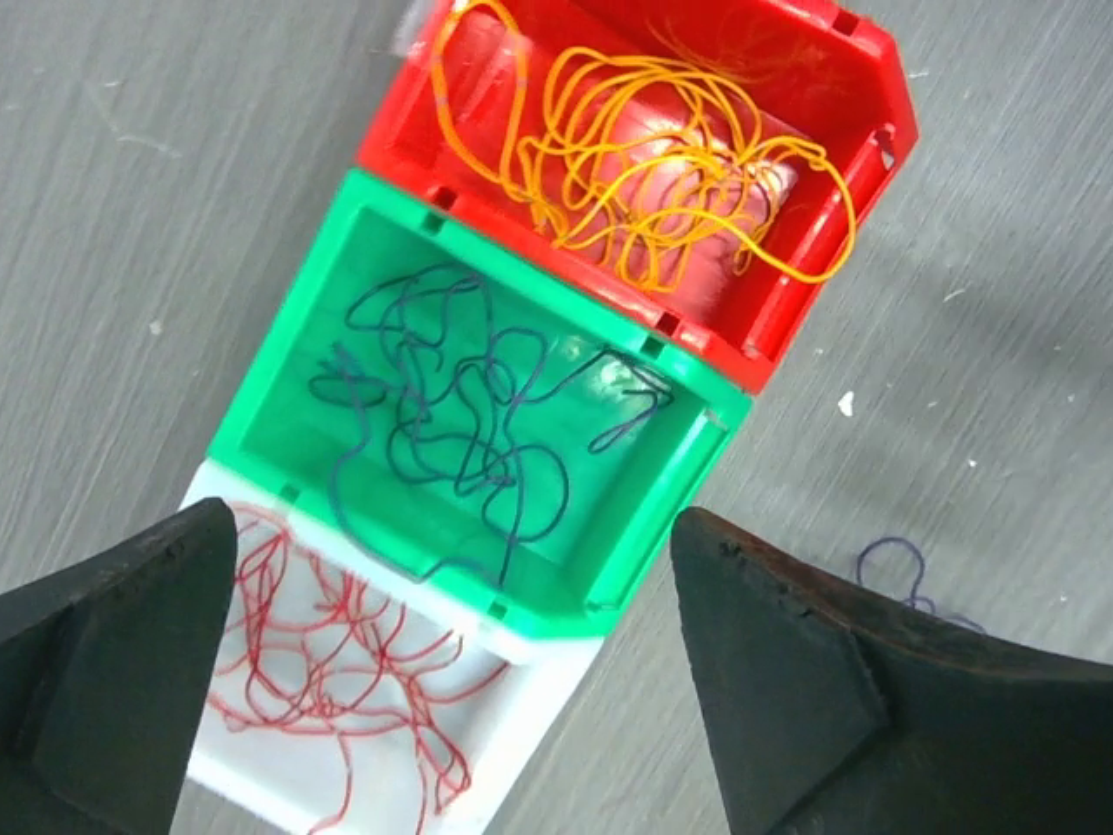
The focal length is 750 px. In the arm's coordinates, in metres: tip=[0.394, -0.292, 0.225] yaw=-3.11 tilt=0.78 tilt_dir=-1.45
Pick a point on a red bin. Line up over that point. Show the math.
Red bin: at (807, 56)
Where the gripper would land: (494, 420)
Offset right in the picture ≈ 0.112 m
Offset up in the picture ≈ 0.136 m
Picture right, in the arm's axes = (cos(yaw), sin(yaw)) = (cos(-3.11), sin(-3.11)) = (-1.000, -0.032)
Picture up, in the arm's axes = (-sin(yaw), cos(yaw)) = (0.032, -1.000)
Move = offset right × picture right + offset up × picture up = 0.112 × (-1.000, -0.032) + 0.136 × (0.032, -1.000) = (-0.108, -0.140) m
Goal = tip + move = (0.394, -0.292) + (-0.108, -0.140) = (0.286, -0.432) m
Distance to move = √((-0.108)² + (-0.140)²) = 0.177 m
Lined up before the move (within 0.02 m)? 0.177 ≥ 0.02, so no
